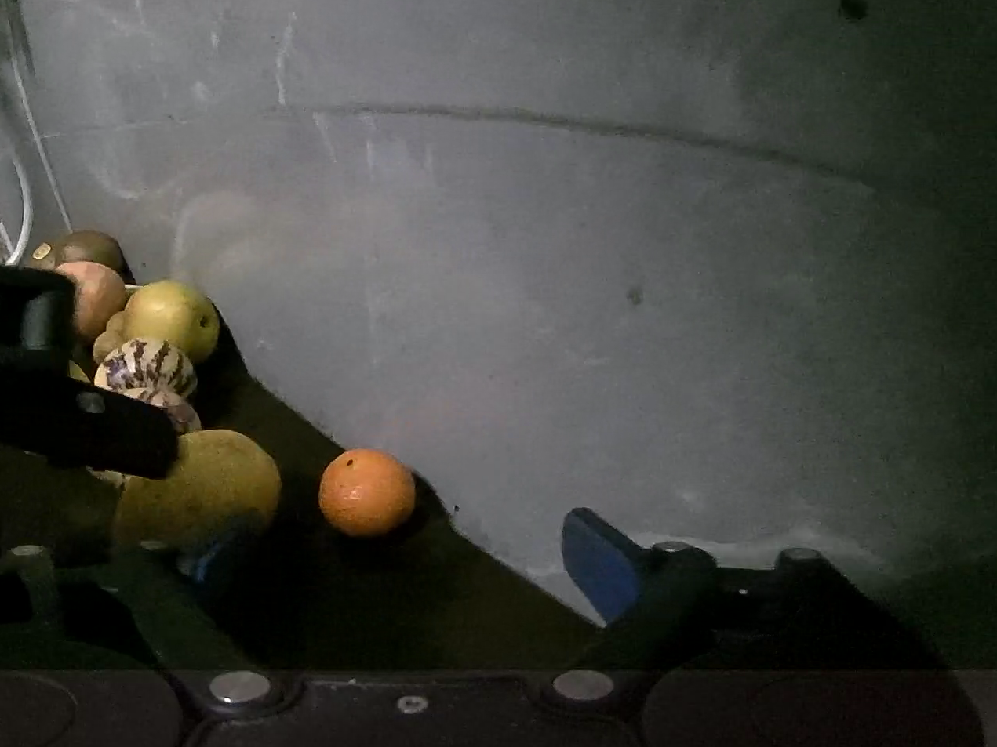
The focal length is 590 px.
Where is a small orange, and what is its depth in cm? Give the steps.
Location: (368, 491)
Endpoints: (318, 493), (416, 493)
Apparent span = 416 − 318 = 98 px
Real span ≈ 3.4 cm
Distance = focal length × real span / apparent span = 590 × 3.4 / 98 = 20.5 cm
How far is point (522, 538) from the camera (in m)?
0.18
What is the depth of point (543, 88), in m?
0.10
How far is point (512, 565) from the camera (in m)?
0.19
